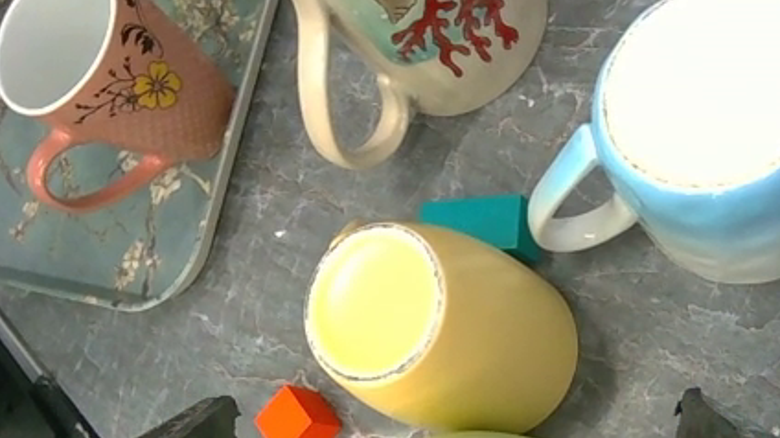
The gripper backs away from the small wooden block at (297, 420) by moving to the right.
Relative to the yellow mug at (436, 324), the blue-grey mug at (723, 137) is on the right in the image.
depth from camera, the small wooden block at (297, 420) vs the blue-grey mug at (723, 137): farther
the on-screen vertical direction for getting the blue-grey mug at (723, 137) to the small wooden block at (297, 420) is down
